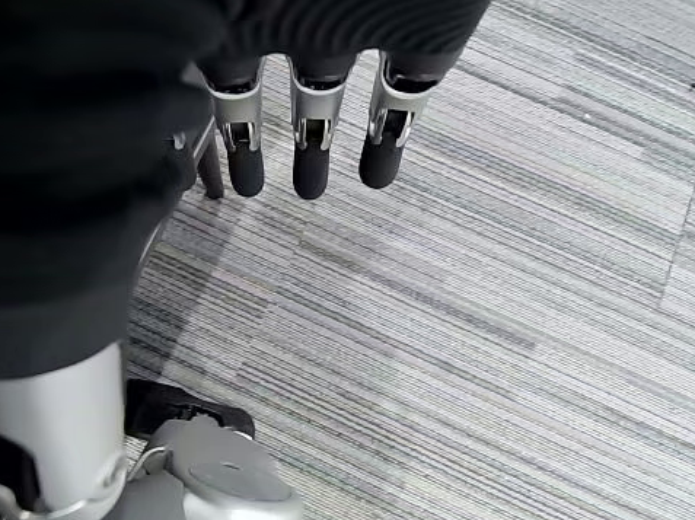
* **camera range to the spot at <644, 511>:** 0.600m
* **camera depth of the spot at <219, 324>:** 0.564m
* **relative depth the spot at <397, 243> wrt the spot at <386, 155>:** 0.436m
* **the spot at <198, 310> distance to camera:** 0.564m
* **the spot at <686, 6> camera depth:** 0.780m
* **viewer distance to the spot at <238, 254>:** 0.590m
* **real distance the spot at <686, 6> to the spot at <386, 155>:** 0.822m
